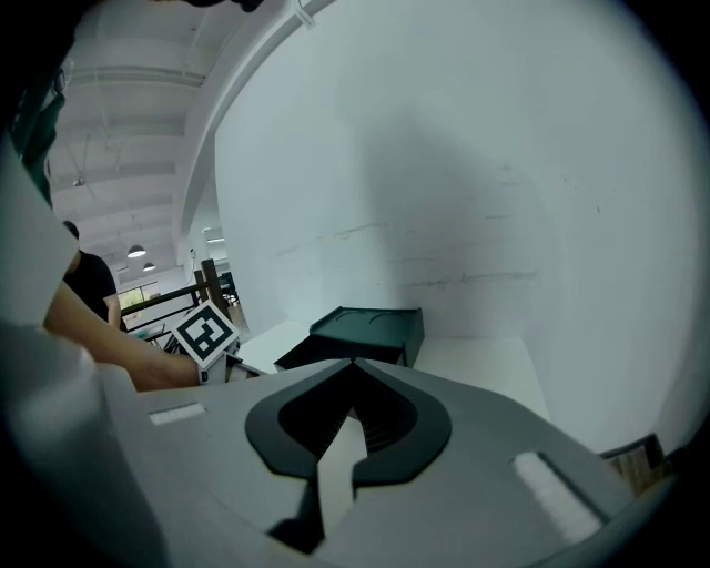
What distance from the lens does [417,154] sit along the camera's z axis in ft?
0.943

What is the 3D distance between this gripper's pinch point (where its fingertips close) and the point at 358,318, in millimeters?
305

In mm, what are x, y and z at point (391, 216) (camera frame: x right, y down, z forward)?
(77, -139, 355)

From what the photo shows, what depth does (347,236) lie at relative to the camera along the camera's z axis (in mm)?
424

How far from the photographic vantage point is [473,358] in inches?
10.93

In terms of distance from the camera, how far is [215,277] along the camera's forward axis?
5.560 feet

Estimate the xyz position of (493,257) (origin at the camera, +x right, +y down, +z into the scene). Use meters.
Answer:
(0.262, -0.042, 0.269)

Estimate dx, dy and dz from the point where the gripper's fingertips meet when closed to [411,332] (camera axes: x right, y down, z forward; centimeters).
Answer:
(11.0, 4.7, 19.5)

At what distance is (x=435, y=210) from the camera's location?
0.304m

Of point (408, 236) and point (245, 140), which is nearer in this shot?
point (408, 236)

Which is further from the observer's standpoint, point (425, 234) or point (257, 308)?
point (257, 308)

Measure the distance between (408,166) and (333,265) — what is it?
31.2 cm

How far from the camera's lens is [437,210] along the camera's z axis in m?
0.302

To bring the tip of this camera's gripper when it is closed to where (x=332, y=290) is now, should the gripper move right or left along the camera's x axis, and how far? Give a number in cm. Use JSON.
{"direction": "left", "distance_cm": 6.6}

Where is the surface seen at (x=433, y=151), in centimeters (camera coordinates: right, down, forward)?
(15.4, -25.7, 27.0)

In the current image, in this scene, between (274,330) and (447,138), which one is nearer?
(447,138)

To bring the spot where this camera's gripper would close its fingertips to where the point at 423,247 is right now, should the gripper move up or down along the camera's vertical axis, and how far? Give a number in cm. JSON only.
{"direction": "up", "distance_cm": 12.0}

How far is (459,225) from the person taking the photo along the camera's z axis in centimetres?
28.9

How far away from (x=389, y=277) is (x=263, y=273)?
577 millimetres

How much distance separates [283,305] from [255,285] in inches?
9.16

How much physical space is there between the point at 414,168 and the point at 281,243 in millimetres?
490

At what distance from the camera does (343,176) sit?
38.5cm

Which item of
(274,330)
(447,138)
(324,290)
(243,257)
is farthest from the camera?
(243,257)

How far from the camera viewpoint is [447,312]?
34.2 cm

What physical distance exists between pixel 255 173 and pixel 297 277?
1.589 ft

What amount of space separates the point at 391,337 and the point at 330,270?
268 millimetres

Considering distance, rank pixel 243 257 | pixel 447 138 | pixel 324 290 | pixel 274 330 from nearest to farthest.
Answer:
1. pixel 447 138
2. pixel 324 290
3. pixel 274 330
4. pixel 243 257
